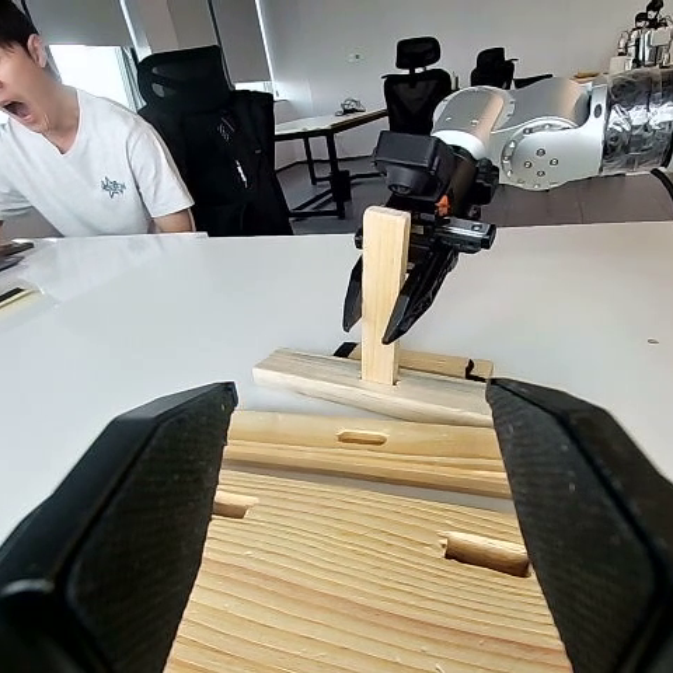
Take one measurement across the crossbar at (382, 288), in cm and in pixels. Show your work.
True size ≈ 12.2 cm
Opposite edges: (376, 383), (388, 207)
Size in pixels = √((388 − 376)² + (383 − 207)²) = 176 px
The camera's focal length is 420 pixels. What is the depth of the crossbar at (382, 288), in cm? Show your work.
Depth = focal length × true size ÷ size in pixels = 420 × 12.2 ÷ 176 = 29.1 cm
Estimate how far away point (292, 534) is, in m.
0.202
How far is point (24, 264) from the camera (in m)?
0.800
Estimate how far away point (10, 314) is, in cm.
57.8
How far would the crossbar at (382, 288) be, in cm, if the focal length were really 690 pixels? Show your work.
Depth = focal length × true size ÷ size in pixels = 690 × 12.2 ÷ 176 = 47.8 cm
